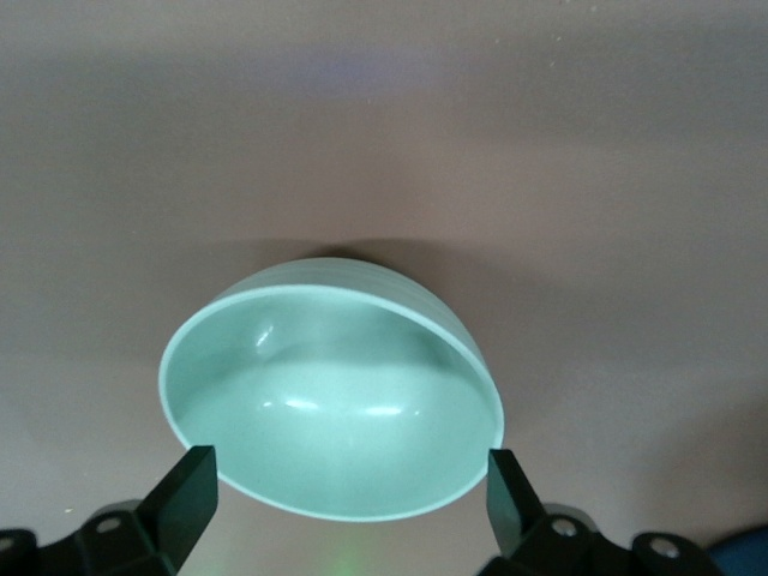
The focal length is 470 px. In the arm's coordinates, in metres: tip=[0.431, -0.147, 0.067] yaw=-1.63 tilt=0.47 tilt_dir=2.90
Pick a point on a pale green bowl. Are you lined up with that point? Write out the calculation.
Pale green bowl: at (342, 395)
Going straight down, the gripper lands at: (374, 342)
Gap right in the picture ≈ -0.016 m
Gap up in the picture ≈ -0.032 m
Picture right, in the arm's axes = (cos(yaw), sin(yaw)) = (cos(-1.63), sin(-1.63)) = (-0.059, -0.998)
Picture up, in the arm's axes = (-sin(yaw), cos(yaw)) = (0.998, -0.059)
Move = gap right × picture right + gap up × picture up = -0.016 × (-0.059, -0.998) + (-0.032) × (0.998, -0.059) = (-0.031, 0.018) m
New position = tip + move = (0.431, -0.147) + (-0.031, 0.018) = (0.400, -0.129) m
Length of the move = √((-0.031)² + 0.018²) = 0.036 m
Lined up (within 0.02 m)? 0.036 ≥ 0.02, so no
